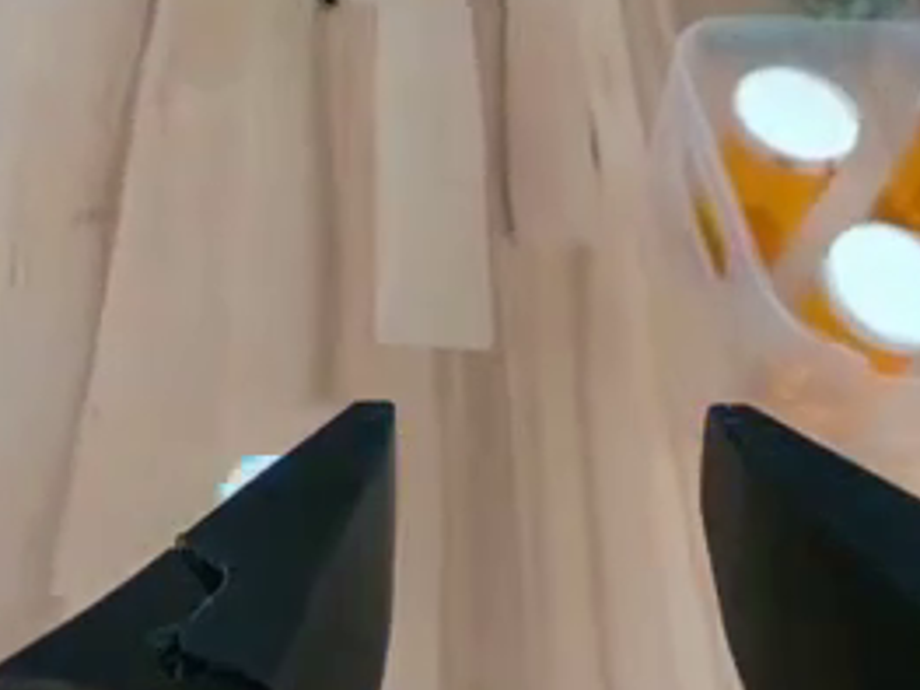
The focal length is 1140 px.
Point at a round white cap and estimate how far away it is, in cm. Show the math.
Location: (795, 110)
Edge pixels: (736, 95), (859, 136)
Apparent size = √((859 - 736)² + (136 - 95)²) = 130 px
Physical size ≈ 4.6 cm
Distance from the camera = focal length × physical size / apparent size = 1140 × 4.6 / 130 = 40.3 cm
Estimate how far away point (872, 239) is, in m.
0.367
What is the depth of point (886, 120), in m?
0.461
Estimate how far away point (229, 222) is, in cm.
41.3
